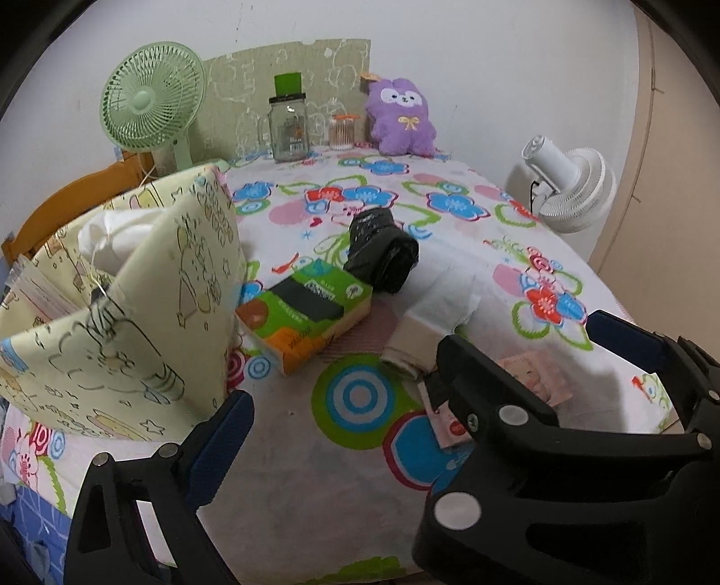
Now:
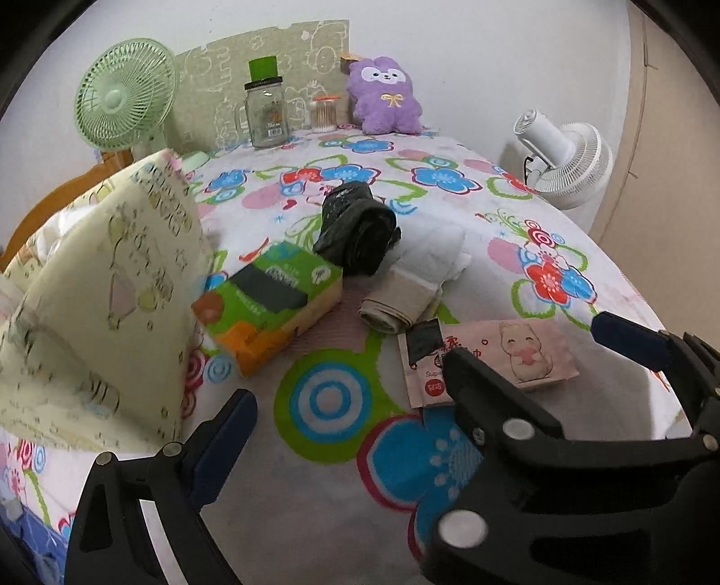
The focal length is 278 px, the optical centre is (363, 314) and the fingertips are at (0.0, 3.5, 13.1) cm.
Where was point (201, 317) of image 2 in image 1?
[247, 321]
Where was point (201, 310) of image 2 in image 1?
[247, 315]
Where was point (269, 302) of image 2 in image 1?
[310, 312]
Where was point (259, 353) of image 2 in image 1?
[303, 355]
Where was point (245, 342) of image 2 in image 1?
[289, 345]
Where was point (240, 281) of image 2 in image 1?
[281, 292]
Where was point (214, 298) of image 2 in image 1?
[258, 305]
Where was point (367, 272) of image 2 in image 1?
[390, 291]
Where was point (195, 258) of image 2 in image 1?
[235, 267]
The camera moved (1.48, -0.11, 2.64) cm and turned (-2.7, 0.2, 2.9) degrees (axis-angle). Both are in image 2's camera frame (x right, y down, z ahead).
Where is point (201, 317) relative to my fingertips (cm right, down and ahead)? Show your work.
In image 1: (247, 321)
Lens distortion: too large to triangulate
Depth ~ 12.5 cm
Right of the camera ~ -8.3 cm
Down from the camera ~ 0.2 cm
From the fingertips = (right, down, depth) - fingertips = (-8.3, 0.2, 12.5) - (0.0, 3.5, 13.1) = (-8.3, -3.3, -0.6) cm
If I closed now, would that point be between the fingertips? no
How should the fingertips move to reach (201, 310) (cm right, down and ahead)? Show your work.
In image 1: (247, 315)
Lens distortion: too large to triangulate
Depth ~ 12.8 cm
Right of the camera ~ -8.5 cm
Down from the camera ~ -0.2 cm
From the fingertips = (right, down, depth) - fingertips = (-8.5, -0.2, 12.8) - (0.0, 3.5, 13.1) = (-8.5, -3.7, -0.3) cm
If I closed now, would that point be between the fingertips? no
